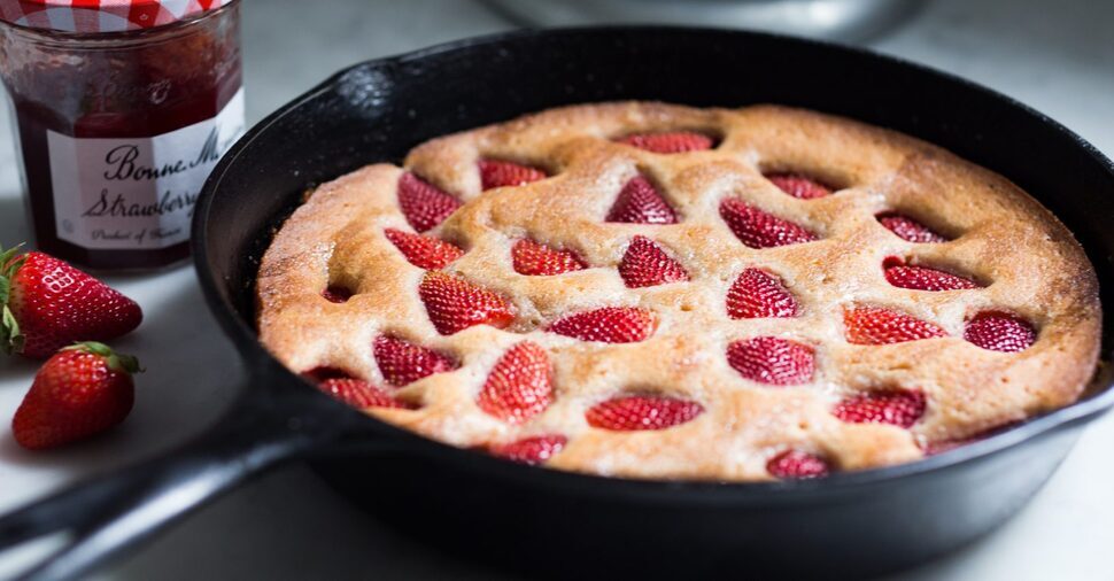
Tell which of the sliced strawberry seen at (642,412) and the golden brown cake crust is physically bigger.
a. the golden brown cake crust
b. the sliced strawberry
a
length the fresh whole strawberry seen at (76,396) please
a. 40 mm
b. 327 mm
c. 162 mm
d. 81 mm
a
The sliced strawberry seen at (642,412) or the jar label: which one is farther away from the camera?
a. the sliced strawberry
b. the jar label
b
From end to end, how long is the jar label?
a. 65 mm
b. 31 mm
a
